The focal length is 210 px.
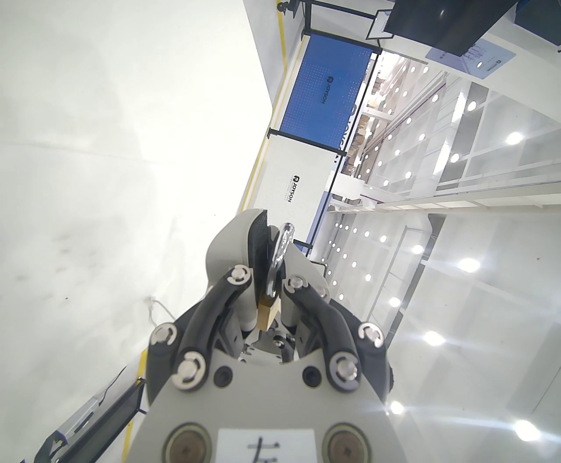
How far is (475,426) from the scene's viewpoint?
2864 mm

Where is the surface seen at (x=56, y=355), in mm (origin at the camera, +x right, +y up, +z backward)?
(-224, -129, -197)

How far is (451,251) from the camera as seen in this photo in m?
4.019

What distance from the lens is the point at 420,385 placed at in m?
3.834

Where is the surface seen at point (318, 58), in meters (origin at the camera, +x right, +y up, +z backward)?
(0.621, 2.307, -2.693)

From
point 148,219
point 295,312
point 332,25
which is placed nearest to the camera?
point 295,312

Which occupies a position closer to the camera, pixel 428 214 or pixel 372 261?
pixel 428 214

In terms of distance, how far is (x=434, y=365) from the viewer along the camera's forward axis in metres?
3.707

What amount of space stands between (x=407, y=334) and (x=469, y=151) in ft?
12.474

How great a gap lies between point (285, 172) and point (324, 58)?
1.566 m

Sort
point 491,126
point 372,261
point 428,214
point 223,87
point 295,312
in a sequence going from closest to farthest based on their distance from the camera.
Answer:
point 295,312 → point 223,87 → point 491,126 → point 428,214 → point 372,261

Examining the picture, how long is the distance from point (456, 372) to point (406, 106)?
228.09 inches

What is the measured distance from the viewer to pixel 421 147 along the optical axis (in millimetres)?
4611

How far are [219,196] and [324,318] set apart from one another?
422 mm

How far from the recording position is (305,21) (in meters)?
2.531

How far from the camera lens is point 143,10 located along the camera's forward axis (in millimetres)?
148

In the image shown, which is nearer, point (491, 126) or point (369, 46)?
point (369, 46)

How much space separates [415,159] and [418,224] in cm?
152.0

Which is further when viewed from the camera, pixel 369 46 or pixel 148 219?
pixel 369 46

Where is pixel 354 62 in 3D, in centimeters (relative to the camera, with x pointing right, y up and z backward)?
(109.2, 224.2, -265.5)

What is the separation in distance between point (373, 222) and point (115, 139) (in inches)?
255.94

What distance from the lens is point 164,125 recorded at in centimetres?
22.4

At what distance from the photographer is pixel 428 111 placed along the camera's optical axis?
4.519 m
